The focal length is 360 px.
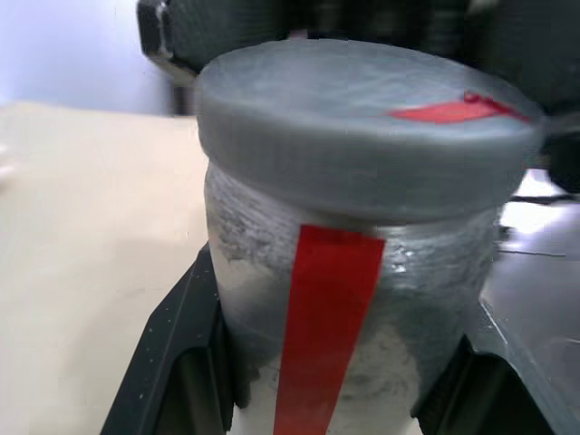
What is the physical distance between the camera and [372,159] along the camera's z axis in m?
0.052

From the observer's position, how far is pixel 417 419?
0.220 ft

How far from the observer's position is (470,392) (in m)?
0.060

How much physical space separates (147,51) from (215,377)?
0.057 meters

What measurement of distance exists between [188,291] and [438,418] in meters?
0.051

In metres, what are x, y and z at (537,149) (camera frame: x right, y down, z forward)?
(0.041, -0.011, 0.059)

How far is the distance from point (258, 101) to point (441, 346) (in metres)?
0.049

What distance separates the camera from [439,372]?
2.43 inches

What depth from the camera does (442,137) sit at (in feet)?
0.168

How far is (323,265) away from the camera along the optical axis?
5.6cm

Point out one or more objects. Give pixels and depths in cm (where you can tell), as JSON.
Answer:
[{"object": "lid", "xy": [362, 127], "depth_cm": 5.1}, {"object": "red strip", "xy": [325, 318]}]

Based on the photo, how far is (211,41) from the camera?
60 millimetres

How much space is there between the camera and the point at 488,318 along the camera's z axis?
64 mm

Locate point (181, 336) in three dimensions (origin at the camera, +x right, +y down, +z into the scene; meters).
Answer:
(-0.018, 0.019, 0.059)
